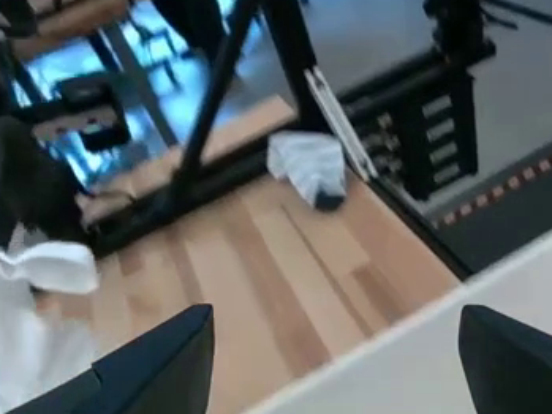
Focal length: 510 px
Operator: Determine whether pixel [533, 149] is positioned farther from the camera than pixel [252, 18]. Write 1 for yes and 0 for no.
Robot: 1
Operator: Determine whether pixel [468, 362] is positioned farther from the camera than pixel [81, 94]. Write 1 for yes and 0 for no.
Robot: 0
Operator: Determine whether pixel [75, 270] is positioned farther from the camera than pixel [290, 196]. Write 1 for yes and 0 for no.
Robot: 0
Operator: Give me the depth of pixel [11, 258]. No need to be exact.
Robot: 28 centimetres.
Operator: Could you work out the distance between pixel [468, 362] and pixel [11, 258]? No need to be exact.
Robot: 26 centimetres.
